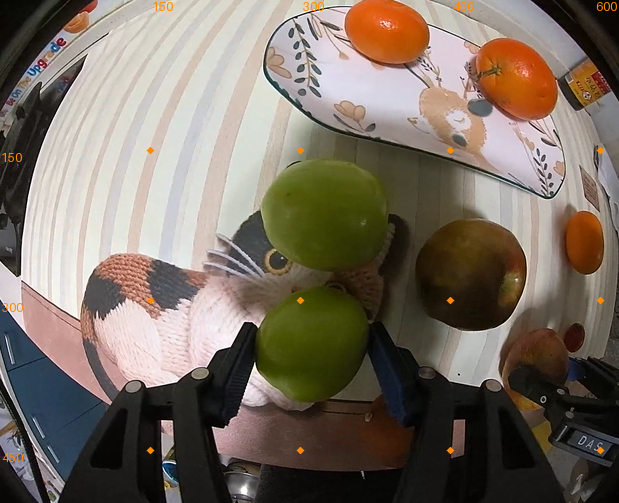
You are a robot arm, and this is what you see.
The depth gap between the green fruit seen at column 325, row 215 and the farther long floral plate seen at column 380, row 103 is 4.4 cm.
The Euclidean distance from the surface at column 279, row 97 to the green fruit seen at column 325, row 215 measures 11.5 cm.
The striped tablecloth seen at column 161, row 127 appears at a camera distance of 14.9 cm.
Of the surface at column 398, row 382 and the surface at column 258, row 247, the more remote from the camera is the surface at column 258, row 247.
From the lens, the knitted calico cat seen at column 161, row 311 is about 14.3 cm away.
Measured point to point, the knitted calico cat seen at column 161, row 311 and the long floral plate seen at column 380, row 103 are 21.1 cm apart.
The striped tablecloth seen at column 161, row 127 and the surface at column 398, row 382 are 22.5 cm apart.
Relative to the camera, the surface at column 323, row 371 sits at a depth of 8.9 cm.
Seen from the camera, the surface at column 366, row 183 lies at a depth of 9.8 cm.
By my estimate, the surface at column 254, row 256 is 14.4 cm from the camera.
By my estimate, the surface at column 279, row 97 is 14.8 cm from the camera.
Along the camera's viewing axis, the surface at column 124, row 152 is 14.9 cm out.
